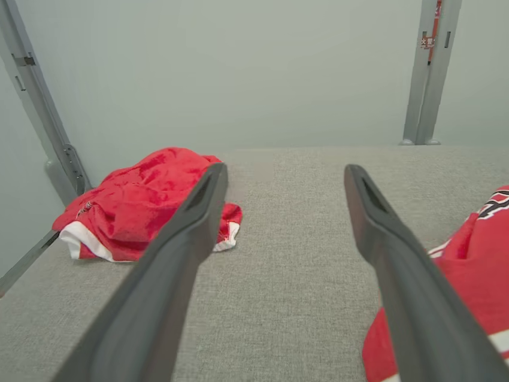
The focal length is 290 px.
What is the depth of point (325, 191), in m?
0.347
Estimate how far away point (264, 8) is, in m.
0.638
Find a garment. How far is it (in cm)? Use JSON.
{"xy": [109, 224], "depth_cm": 27.6}
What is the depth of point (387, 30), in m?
0.633
